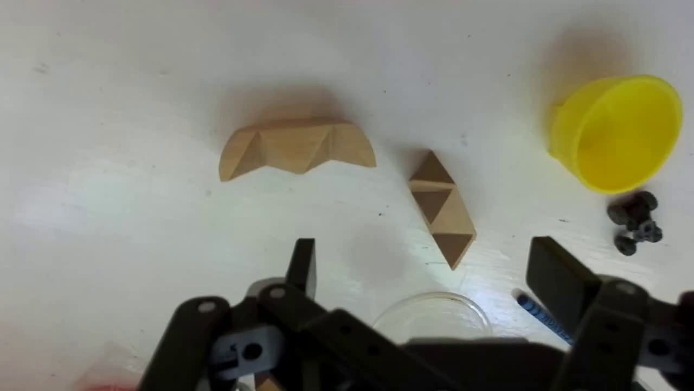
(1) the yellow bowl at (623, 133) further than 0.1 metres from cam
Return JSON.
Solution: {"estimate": true}
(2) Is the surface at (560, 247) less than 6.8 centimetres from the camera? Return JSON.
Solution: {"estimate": false}
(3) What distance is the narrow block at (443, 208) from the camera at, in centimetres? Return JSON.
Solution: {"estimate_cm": 20.1}
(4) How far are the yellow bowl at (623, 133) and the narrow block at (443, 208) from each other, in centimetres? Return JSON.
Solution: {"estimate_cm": 11.0}
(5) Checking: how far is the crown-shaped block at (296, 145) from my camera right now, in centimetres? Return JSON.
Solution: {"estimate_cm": 18.0}
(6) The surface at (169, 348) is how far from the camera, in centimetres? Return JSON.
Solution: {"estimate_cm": 9.2}
